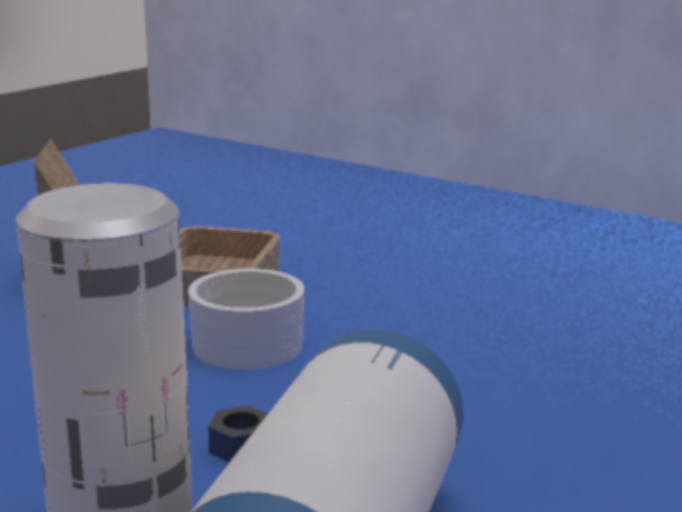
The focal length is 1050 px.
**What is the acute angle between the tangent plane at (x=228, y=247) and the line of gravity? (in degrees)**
1

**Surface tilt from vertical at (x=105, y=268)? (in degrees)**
0

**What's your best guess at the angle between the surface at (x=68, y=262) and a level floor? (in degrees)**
90

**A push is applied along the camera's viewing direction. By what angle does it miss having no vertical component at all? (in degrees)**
19

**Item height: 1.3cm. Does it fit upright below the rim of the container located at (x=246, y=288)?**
yes

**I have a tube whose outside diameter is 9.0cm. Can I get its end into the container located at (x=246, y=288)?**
no

